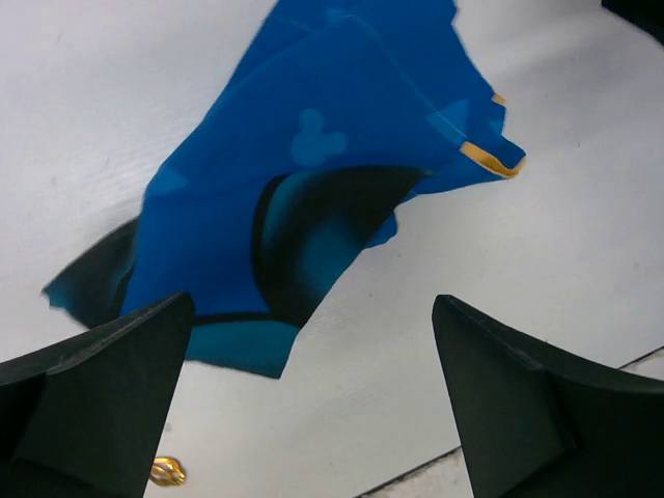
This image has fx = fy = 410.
Prompt: What forward distance along the tool axis separates the fingertips from the blue cloth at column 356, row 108? (in cm) Round it. Write numbers in words.
Response: Fifteen centimetres.

Prompt: Need the left-right offset of the blue cloth wrt the fingertips. (in cm) Round it. Write numbers in words.
Response: Right two centimetres.

